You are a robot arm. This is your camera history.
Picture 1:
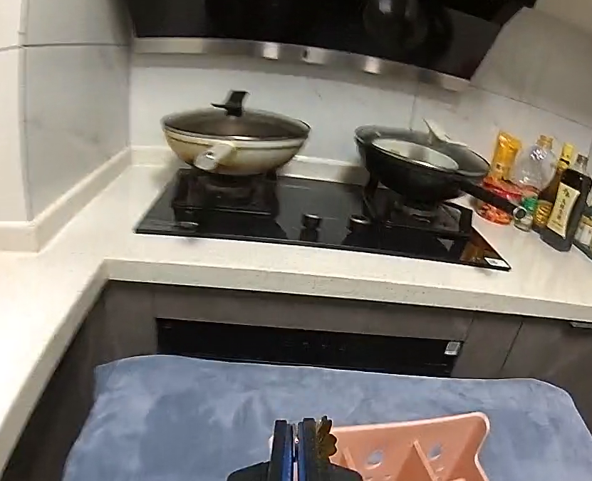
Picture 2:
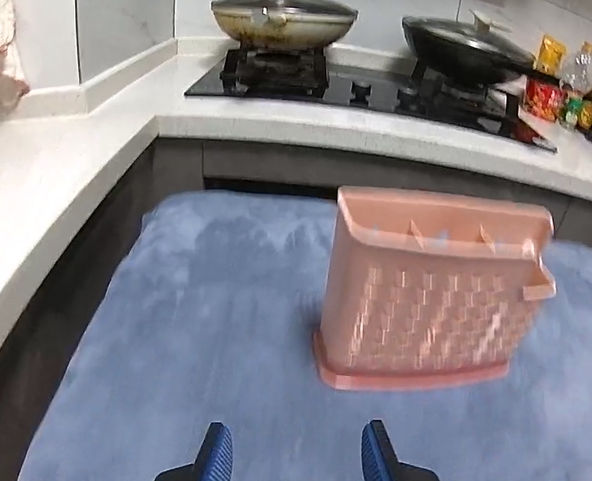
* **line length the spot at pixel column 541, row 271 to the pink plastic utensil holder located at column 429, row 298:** 12 centimetres
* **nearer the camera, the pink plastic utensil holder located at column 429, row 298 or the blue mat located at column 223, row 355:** the pink plastic utensil holder
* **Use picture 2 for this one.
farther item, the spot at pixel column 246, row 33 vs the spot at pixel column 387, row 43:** the spot at pixel column 387, row 43
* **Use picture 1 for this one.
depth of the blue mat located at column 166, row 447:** 42 centimetres
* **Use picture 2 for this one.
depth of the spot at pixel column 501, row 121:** 88 centimetres
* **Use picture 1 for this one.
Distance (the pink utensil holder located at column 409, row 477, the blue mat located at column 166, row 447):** 26 centimetres
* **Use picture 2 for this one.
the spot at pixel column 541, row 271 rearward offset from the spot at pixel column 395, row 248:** 7 centimetres
